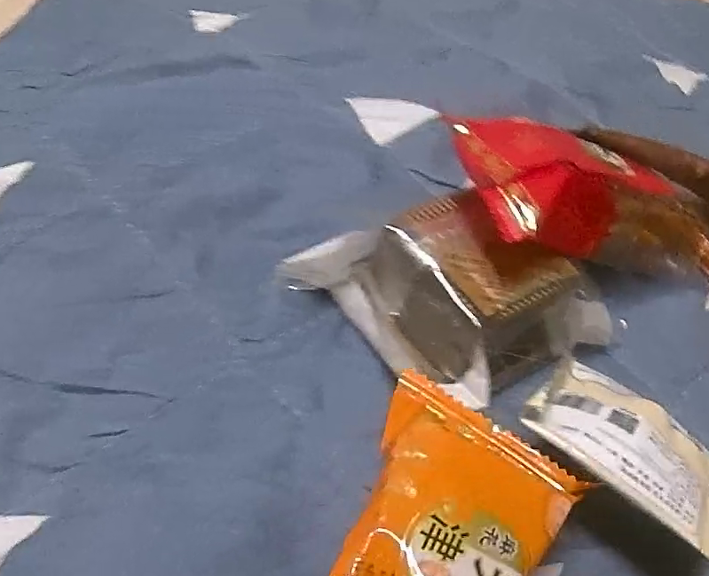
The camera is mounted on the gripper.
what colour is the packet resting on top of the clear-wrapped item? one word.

red

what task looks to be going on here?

picking up or sorting packaged snacks

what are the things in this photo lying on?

they're on a wrinkled blue fabric with white shapes on it.

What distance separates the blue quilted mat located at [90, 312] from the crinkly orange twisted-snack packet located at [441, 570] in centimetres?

roughly 14.9 cm

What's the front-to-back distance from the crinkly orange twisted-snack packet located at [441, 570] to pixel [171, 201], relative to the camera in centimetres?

roughly 12.4 cm

